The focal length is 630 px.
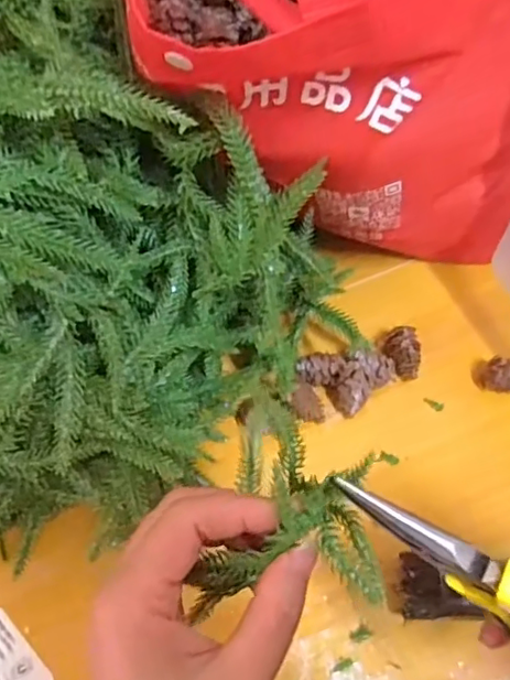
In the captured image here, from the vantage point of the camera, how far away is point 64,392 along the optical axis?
299 millimetres

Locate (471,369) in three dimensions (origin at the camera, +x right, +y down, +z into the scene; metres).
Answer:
(0.149, 0.023, 0.430)

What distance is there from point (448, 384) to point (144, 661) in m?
0.301

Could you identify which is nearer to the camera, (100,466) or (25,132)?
(25,132)

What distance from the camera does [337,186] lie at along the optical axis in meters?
0.364

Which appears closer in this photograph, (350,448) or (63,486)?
(63,486)

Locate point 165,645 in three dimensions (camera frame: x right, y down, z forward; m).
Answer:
(-0.028, 0.097, 0.190)

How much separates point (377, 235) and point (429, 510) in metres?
0.180

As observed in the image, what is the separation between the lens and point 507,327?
42.4cm

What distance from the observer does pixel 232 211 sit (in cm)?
32.8

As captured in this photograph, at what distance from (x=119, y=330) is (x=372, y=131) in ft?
0.523

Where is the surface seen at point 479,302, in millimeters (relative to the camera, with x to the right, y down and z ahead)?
(155, -23, 437)

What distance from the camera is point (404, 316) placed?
18.26 inches

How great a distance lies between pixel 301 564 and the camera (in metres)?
0.208

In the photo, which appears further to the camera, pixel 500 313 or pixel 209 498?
pixel 500 313

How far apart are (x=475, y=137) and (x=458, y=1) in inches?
3.53

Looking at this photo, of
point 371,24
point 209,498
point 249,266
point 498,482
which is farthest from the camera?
point 498,482

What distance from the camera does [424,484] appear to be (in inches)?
15.62

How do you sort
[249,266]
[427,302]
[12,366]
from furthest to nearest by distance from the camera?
1. [427,302]
2. [249,266]
3. [12,366]

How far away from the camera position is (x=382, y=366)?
0.411 meters

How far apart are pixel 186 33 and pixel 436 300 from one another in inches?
9.13

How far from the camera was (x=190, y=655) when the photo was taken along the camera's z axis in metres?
0.194

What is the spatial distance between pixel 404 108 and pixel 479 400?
198 mm
